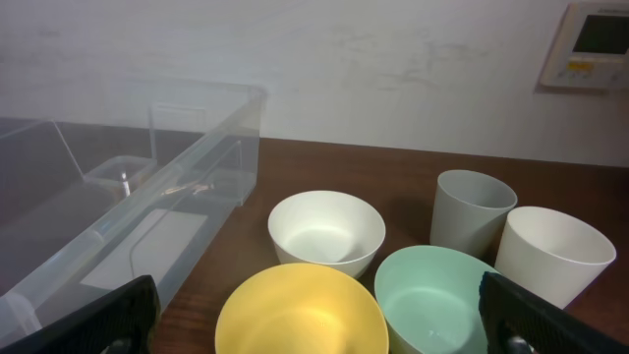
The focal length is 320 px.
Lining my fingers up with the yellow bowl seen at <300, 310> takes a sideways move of 1.1 centimeters left.
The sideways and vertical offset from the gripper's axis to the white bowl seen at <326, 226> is 1.6 centimeters right and 14.2 centimeters down.
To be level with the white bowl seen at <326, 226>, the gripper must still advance 24.9 centimeters.
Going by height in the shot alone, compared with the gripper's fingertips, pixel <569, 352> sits lower.
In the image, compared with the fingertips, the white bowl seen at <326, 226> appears higher.
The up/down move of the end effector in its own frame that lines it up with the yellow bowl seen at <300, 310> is 15.2 centimeters down.
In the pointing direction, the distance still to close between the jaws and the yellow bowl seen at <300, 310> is 13.3 centimeters.
